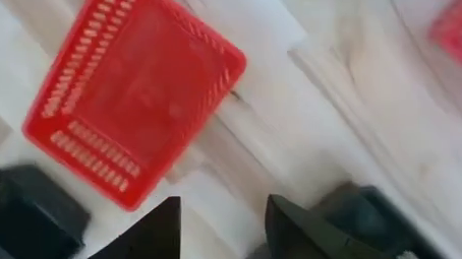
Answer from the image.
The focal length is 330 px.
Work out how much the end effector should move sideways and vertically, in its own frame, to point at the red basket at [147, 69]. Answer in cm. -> left 5.1, then up 2.4
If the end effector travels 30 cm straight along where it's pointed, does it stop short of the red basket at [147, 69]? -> No.
